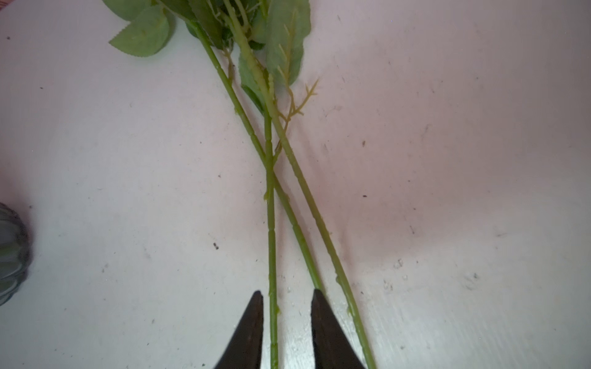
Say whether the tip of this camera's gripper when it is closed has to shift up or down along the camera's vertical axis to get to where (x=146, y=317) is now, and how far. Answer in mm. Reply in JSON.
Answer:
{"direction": "down", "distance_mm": 51}

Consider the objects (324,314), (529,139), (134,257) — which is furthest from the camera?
(134,257)

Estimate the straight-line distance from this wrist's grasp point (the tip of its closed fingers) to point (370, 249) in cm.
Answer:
7.0

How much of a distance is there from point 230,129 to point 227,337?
145mm

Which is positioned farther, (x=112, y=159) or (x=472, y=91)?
(x=112, y=159)

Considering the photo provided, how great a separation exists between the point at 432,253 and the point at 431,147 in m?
0.061

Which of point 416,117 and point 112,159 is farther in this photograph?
point 112,159

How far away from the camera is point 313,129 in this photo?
0.480 feet

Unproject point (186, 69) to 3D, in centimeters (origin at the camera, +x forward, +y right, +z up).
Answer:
(17.3, -8.1, 9.0)

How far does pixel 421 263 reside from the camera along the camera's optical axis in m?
0.127

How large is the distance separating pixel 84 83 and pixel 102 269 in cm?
16.5

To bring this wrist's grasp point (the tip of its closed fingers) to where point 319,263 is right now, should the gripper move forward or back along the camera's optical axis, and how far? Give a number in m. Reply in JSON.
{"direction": "forward", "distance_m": 0.046}

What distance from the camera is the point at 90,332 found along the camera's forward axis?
17.9 centimetres

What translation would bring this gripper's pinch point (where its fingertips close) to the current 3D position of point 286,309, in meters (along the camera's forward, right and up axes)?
(0.049, 0.003, -0.031)

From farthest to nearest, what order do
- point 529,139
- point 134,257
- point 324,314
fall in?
point 134,257 → point 529,139 → point 324,314

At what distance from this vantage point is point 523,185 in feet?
0.387

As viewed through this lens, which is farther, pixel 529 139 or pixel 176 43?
pixel 176 43

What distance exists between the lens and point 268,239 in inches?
5.86

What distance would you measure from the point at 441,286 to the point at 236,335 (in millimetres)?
124

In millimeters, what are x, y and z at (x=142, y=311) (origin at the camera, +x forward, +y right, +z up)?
(168, -115, -97)

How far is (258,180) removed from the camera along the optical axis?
15.3 cm

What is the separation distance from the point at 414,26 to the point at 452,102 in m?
0.054

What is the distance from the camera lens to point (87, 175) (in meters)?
0.190

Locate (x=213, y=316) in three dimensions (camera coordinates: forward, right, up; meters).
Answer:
(0.155, -0.052, -0.093)

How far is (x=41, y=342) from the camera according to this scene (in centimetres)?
19.0

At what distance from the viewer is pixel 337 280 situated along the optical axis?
0.444 ft

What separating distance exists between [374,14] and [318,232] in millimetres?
146
